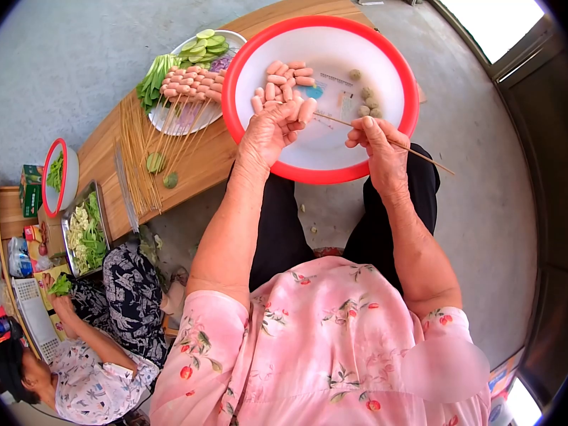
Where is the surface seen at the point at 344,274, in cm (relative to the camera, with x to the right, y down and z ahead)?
(10.4, 10.4, 35.4)

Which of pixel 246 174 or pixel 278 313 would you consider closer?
pixel 278 313

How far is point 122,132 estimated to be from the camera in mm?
571

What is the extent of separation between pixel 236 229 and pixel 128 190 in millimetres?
534

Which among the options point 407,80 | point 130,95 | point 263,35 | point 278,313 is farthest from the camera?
point 130,95

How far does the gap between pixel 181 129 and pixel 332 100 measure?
38.3 cm

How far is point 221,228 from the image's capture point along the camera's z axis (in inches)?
11.42

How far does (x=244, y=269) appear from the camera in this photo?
0.995ft

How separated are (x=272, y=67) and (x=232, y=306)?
1.601ft

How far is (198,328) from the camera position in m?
0.205

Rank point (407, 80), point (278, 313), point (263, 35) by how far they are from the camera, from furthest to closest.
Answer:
point (263, 35), point (407, 80), point (278, 313)

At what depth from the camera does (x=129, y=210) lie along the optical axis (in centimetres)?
58.1

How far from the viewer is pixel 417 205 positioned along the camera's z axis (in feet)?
1.004

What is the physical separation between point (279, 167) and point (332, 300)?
0.733 feet

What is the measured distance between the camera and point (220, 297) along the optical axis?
25.3cm

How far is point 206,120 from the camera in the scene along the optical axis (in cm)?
49.3

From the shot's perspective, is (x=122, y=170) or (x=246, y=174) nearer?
(x=246, y=174)

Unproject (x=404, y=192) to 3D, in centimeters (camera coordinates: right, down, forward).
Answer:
(17.0, -2.8, 27.2)

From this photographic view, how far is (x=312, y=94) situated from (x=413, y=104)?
0.240m

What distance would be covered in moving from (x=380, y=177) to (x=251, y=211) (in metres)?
0.189

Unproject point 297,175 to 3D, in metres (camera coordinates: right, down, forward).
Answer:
(0.022, -0.061, 0.349)

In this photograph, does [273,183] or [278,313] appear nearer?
[278,313]

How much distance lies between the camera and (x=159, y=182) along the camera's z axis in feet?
1.792
